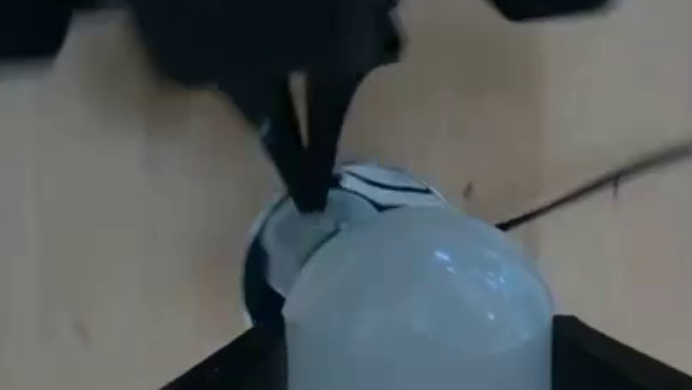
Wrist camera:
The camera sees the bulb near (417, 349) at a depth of 9.7 cm.
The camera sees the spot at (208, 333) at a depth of 24.0 cm.
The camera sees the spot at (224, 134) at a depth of 24.0 cm.
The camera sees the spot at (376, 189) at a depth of 23.5 cm.
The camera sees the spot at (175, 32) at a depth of 10.8 cm.
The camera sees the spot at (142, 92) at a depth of 23.6 cm.
